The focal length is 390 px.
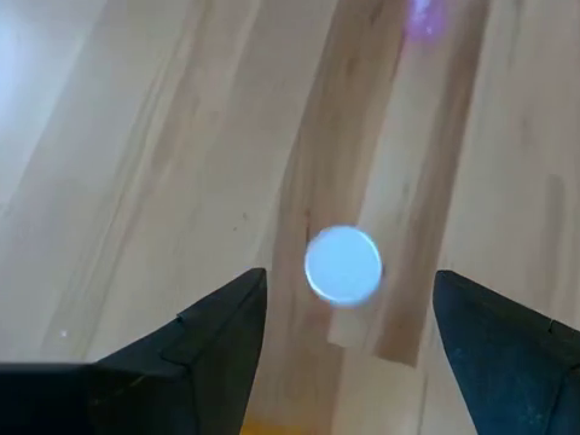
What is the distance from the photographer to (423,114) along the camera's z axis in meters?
0.209

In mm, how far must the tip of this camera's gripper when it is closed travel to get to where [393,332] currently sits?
88

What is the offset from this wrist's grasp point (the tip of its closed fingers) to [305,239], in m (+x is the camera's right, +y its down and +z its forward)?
(-0.011, -0.009, 0.089)

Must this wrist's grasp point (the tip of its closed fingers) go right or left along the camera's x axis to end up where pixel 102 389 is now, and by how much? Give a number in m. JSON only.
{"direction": "left", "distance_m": 0.037}

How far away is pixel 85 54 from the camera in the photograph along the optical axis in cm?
23.3

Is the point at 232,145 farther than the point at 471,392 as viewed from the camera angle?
Yes

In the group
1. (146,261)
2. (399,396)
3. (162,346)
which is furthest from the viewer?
(146,261)

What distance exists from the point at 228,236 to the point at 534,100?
0.596ft

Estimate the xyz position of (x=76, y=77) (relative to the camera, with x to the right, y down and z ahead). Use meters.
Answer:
(-0.119, -0.078, 0.230)

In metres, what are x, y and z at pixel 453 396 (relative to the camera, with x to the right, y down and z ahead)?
(0.076, 0.083, 0.174)

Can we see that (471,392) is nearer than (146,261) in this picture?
Yes

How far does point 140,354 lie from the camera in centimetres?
6.3

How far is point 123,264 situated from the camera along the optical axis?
7.92 inches

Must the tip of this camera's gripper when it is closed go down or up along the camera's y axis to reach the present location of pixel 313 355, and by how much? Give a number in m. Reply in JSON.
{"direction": "down", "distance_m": 0.045}

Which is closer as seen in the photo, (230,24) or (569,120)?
(569,120)

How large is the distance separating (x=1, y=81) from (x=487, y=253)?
28.0 centimetres

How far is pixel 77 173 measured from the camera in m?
0.215

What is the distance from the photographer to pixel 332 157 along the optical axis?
20.6 centimetres

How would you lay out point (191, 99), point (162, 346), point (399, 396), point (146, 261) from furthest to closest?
point (191, 99) > point (146, 261) > point (399, 396) > point (162, 346)

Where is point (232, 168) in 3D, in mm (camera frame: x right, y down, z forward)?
(-30, -26, 209)

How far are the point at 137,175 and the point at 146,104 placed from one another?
0.042m

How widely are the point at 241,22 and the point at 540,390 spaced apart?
23.3 cm

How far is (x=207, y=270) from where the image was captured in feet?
0.647

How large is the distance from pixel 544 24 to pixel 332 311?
0.205 metres

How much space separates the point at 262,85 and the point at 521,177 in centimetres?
14.8

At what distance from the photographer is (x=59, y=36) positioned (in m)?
0.238

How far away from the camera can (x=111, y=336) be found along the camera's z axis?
19.3 cm
